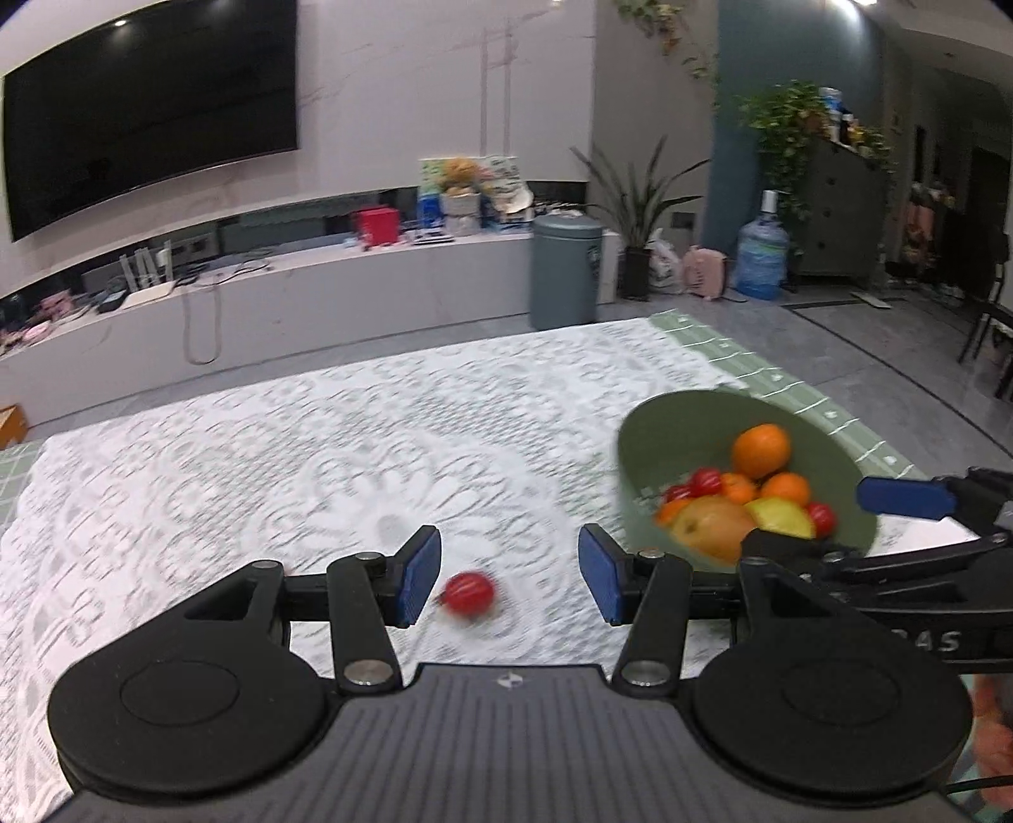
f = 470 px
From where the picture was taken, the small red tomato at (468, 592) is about 27.2 centimeters away.
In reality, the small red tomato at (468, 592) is 3.1 centimeters wide.
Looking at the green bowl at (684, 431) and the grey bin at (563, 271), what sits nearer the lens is the green bowl.
